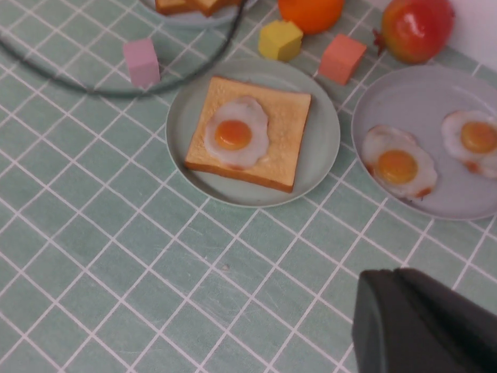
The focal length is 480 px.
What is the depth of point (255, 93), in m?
0.507
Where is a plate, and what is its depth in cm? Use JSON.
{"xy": [271, 74], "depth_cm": 56.2}
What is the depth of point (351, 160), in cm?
52.5
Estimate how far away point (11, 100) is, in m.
0.567
